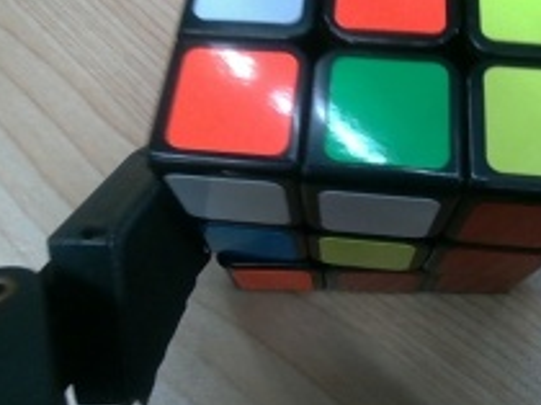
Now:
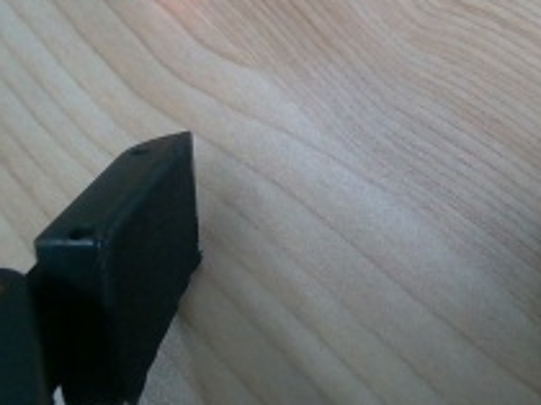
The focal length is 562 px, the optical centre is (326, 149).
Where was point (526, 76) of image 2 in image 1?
hidden
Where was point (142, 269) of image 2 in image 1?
on the gripper
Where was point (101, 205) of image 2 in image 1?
on the gripper
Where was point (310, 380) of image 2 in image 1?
out of view
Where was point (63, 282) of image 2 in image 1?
on the gripper
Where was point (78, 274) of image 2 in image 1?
on the gripper
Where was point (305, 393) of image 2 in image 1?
out of view
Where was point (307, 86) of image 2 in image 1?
hidden
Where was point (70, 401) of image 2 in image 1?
on the gripper
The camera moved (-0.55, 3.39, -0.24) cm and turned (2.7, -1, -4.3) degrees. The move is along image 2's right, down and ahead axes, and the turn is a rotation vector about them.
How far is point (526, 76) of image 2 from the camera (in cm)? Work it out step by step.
Match in image 1: hidden, so can't triangulate
Depth ≈ 12.3 cm
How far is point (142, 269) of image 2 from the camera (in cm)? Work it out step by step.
Match in image 1: it moves with the camera, so can't triangulate
Depth ≈ 6.4 cm
